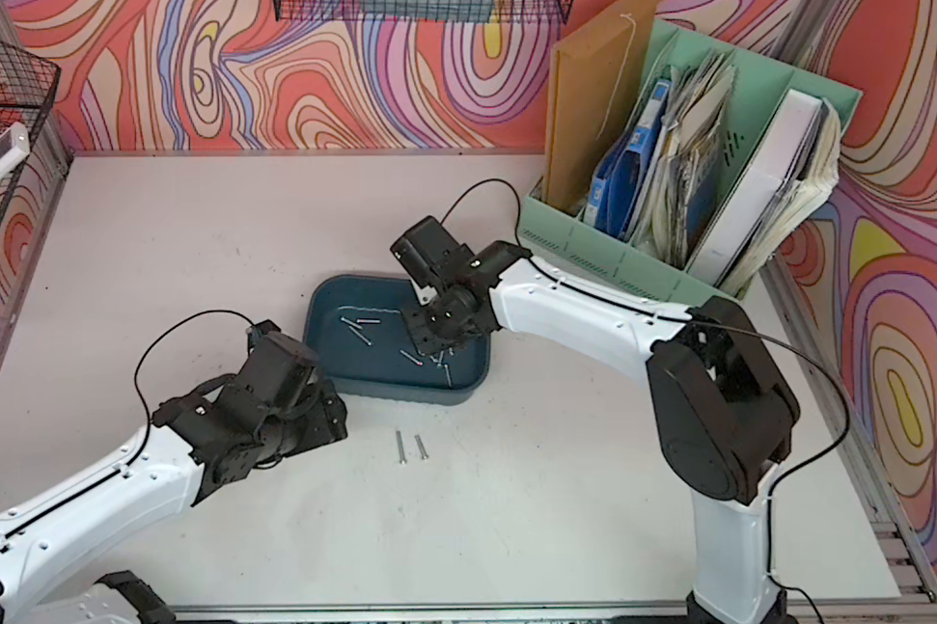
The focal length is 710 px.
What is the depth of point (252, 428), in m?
0.641
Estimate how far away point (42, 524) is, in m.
0.474
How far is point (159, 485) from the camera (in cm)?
53.5
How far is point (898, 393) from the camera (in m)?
0.894
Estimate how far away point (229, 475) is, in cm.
60.6
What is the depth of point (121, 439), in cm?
56.3
